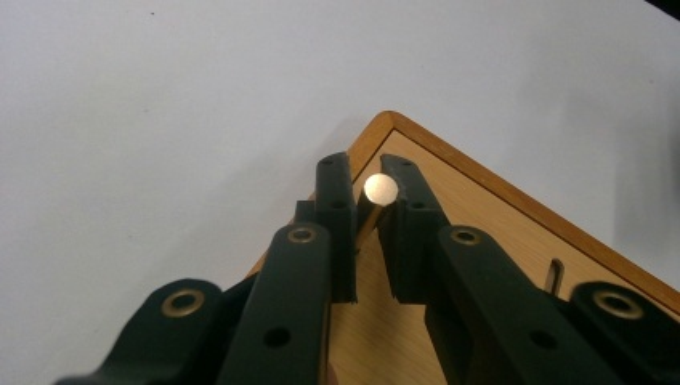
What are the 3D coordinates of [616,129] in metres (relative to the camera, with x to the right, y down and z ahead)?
(0.171, -0.039, 0.213)

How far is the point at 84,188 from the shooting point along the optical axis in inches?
4.60

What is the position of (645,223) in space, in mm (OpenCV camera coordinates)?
(161, 16, 182)

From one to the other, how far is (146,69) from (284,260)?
0.123 metres

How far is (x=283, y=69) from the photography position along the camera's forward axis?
0.537 ft

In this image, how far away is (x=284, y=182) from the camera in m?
0.137

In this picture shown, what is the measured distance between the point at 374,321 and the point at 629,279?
0.099 meters

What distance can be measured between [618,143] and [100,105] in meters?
0.269

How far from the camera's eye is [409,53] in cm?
19.3

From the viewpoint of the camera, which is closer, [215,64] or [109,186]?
[109,186]

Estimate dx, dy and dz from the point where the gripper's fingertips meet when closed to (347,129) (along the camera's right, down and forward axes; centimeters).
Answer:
(-0.2, -2.4, 5.0)

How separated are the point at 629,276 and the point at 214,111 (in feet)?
0.556

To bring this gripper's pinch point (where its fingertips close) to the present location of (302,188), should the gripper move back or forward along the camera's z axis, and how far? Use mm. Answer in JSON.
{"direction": "forward", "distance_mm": 30}

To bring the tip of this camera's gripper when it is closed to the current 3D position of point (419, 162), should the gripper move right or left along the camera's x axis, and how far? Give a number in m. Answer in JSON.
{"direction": "right", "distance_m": 0.023}

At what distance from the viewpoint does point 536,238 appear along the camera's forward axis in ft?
0.397

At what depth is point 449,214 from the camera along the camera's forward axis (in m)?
0.114

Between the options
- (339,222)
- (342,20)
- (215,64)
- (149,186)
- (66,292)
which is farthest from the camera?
(342,20)

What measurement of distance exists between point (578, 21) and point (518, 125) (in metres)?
0.144

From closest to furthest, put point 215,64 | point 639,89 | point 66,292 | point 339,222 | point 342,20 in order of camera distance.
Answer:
point 339,222 < point 66,292 < point 215,64 < point 342,20 < point 639,89

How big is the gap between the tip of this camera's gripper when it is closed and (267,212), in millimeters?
41

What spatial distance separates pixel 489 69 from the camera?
206 mm

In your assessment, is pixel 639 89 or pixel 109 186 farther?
pixel 639 89

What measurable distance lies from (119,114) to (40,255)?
5.6 centimetres

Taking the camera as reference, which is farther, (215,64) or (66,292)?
(215,64)

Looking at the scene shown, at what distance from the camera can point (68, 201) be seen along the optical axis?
0.373ft

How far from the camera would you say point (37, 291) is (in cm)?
10.1

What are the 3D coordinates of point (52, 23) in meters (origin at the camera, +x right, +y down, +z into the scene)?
(-0.119, -0.070, 0.143)
